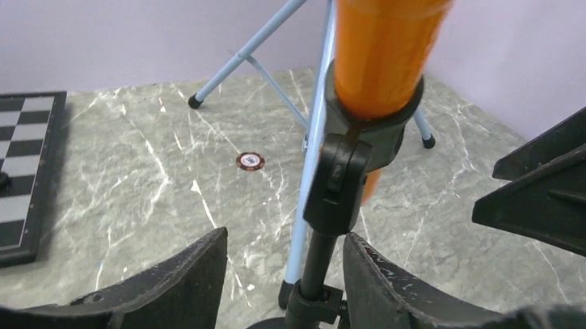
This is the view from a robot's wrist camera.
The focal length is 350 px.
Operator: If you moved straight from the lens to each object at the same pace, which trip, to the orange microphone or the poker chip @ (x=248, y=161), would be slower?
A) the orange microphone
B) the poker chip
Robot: B
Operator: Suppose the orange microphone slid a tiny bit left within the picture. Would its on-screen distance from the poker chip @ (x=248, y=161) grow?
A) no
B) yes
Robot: A
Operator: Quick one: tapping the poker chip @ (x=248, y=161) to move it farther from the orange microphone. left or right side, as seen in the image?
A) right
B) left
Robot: A
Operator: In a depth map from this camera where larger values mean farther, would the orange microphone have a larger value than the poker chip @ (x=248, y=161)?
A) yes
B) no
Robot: B
